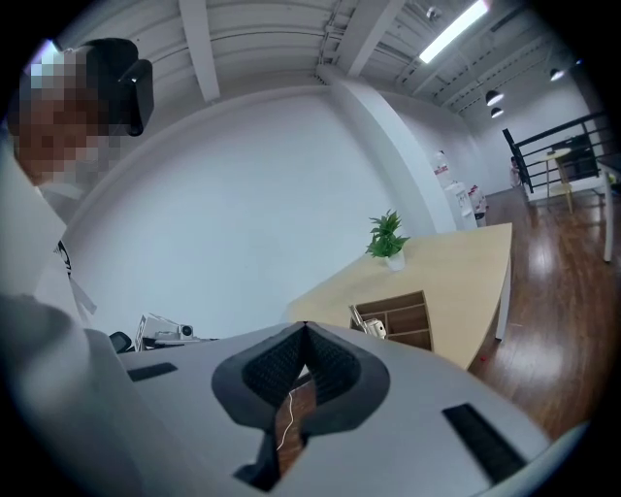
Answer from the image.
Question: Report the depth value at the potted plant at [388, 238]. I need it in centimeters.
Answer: 60.2 centimeters.

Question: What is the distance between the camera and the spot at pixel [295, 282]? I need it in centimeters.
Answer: 104.3 centimeters.

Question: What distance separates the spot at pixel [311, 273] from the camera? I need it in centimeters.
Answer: 107.3 centimeters.

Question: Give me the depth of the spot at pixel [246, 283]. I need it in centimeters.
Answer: 96.6 centimeters.

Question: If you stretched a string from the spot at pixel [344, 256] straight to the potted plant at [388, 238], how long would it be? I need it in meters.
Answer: 0.552 meters.

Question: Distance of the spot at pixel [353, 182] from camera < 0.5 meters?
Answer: Nope.

